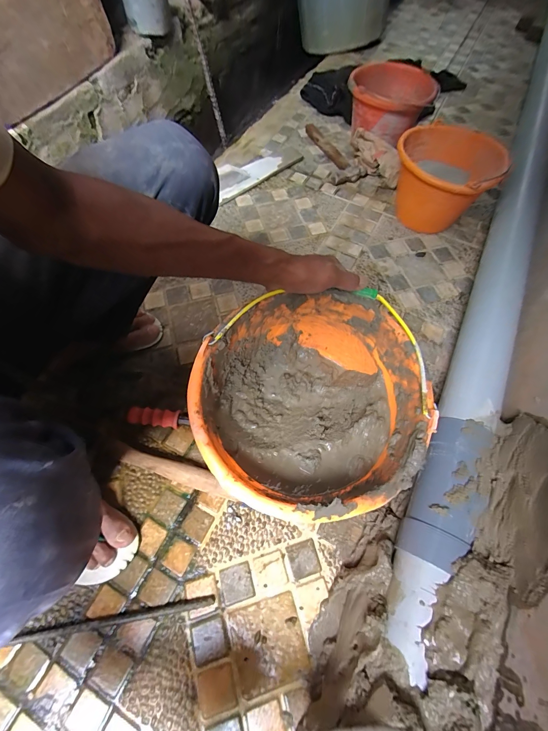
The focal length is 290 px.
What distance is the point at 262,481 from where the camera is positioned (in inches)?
14.66

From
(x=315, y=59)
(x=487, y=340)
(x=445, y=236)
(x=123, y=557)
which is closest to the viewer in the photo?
(x=123, y=557)

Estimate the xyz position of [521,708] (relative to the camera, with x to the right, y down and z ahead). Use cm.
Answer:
(23.9, 33.2, 28.5)

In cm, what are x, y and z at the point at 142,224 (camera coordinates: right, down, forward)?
(-13.4, -14.4, 30.0)

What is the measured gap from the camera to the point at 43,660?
407mm

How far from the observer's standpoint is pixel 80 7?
66.8cm

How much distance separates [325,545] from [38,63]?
110.2cm

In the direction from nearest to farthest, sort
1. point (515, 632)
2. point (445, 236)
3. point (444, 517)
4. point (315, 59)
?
1. point (515, 632)
2. point (444, 517)
3. point (445, 236)
4. point (315, 59)

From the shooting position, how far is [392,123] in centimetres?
83.3

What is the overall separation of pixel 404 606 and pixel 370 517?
12.6cm

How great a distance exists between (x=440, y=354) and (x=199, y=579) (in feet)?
2.007

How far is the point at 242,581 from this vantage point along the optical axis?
449mm

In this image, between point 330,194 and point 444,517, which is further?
point 330,194

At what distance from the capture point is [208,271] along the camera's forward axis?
0.356m

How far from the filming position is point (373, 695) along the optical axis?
32.8cm

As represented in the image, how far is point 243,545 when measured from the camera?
0.471 meters

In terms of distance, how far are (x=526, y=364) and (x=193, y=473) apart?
2.025 feet

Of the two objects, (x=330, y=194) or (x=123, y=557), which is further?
(x=330, y=194)

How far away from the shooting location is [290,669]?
40.7 cm

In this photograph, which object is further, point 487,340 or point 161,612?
point 487,340

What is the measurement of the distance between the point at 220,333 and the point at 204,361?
0.140ft

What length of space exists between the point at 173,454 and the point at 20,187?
0.418m

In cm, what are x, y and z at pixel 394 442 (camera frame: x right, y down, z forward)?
(15.7, 10.0, 38.3)
